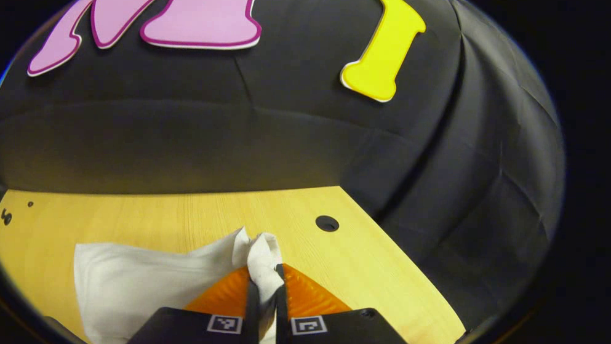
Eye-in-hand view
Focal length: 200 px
Prompt: depth from camera for pixel 304,149
Answer in cm. Just the number.
Response: 37.4

Prompt: How far away from the viewer does the trousers seen at 135,284 sit (cm)? Just the number.
Response: 12.0

Prompt: Length of the straight line joining pixel 393,244 and the trousers seen at 135,284 (cm)? Just the number.
Response: 49.6

Prompt: ok so pixel 123,196 and pixel 282,63, which one is further away from the camera in this shot
Response: pixel 123,196

Prompt: With pixel 391,279 as zero, what's the depth of pixel 393,244 (cm)? Just the number.
Response: 10.7

Prompt: Which one's nearer, pixel 303,189 or pixel 363,269?
Response: pixel 363,269

Prompt: How far do you reckon pixel 123,196 is from pixel 282,63 (cm)? Just the number.
Response: 44.0

